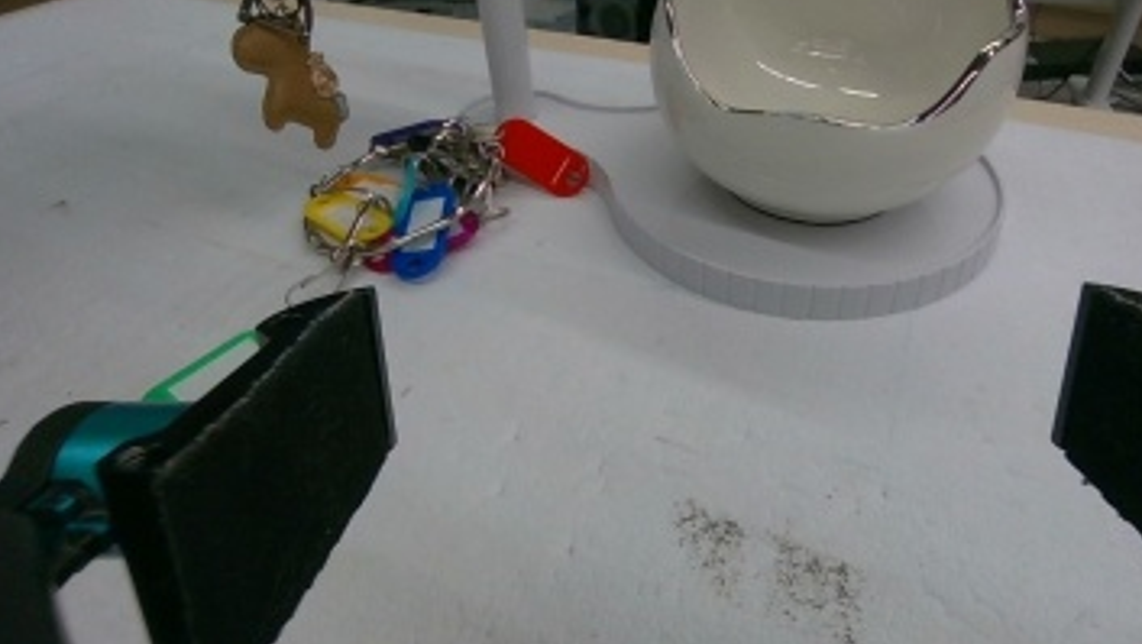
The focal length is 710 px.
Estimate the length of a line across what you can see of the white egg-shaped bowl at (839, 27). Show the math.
Physical size ≈ 12.5 cm
Opposite edges: (651, 59), (1023, 59)
Size in pixels = 1023 - 651 = 372 px
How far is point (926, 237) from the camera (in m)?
0.268
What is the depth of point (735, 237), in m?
0.268
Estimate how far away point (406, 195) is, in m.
0.291
